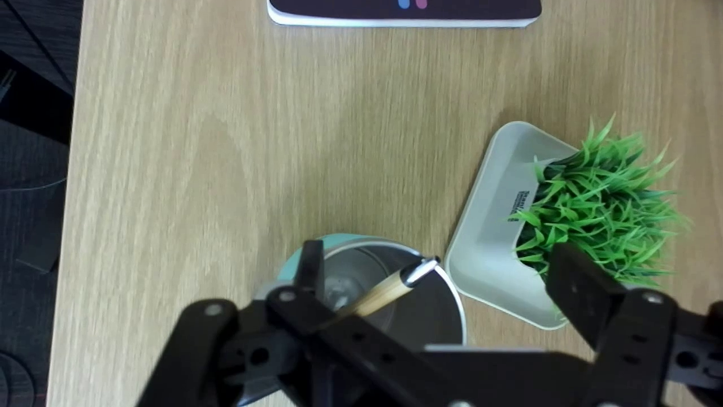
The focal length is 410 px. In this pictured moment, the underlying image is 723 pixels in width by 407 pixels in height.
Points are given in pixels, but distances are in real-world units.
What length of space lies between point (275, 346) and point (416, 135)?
218 millimetres

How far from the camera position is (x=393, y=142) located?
0.298 metres

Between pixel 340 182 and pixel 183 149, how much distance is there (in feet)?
0.342

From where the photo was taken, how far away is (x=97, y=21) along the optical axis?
0.258m

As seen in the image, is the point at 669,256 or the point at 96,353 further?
the point at 669,256

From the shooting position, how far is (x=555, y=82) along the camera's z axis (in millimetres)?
328

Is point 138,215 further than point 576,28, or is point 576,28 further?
point 576,28

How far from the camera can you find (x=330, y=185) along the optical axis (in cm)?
28.7

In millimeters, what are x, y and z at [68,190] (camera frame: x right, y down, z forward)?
(-179, -10, 253)

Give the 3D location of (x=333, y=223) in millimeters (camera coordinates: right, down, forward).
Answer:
(-19, 12, 286)

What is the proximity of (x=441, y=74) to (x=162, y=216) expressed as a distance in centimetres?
21.7

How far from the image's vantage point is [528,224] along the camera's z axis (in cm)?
26.7

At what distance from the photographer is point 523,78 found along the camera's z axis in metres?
0.322

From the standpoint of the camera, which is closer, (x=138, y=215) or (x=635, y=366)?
(x=635, y=366)

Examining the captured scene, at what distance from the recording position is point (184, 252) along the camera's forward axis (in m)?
0.265

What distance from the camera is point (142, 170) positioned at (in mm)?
261

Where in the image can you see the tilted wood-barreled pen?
(387,291)

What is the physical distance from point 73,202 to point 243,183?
10.1 centimetres
